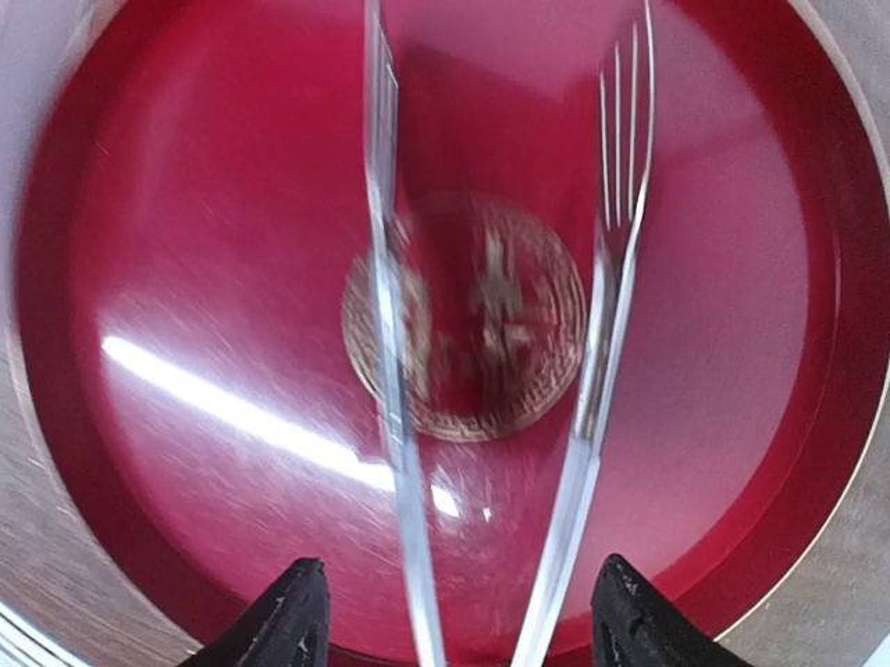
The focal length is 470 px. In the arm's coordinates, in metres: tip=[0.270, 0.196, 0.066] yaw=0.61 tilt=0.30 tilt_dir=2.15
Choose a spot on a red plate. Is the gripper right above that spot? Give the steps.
Red plate: pixel (192, 306)
Where the gripper would land: (457, 485)
Offset right in the picture ~ -0.081 m
Offset up in the picture ~ 0.058 m
Picture right, in the arm's axes = (cos(yaw), sin(yaw)) = (cos(0.61), sin(0.61)) = (0.820, 0.573)
Picture up, in the arm's axes = (-sin(yaw), cos(yaw)) = (-0.573, 0.820)
Move = offset right * picture right + offset up * picture up = -0.081 * (0.820, 0.573) + 0.058 * (-0.573, 0.820) = (-0.100, 0.001) m
New position = tip + move = (0.270, 0.196) + (-0.100, 0.001) = (0.170, 0.197) m
Distance to move = sqrt((-0.100)**2 + 0.001**2) = 0.100 m
Lined up (within 0.02 m)? 0.100 >= 0.02, so no
